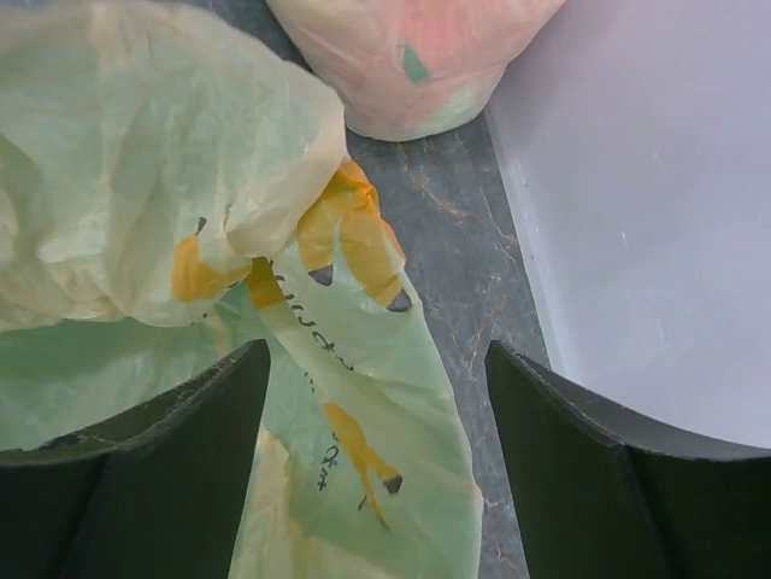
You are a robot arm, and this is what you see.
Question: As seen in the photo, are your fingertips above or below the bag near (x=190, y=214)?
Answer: below

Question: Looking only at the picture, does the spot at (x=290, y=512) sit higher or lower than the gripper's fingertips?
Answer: lower

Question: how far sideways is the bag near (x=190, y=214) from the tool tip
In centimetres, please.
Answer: left: 5.5 centimetres

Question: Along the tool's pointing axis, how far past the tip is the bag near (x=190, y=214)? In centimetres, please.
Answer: 2.8 centimetres

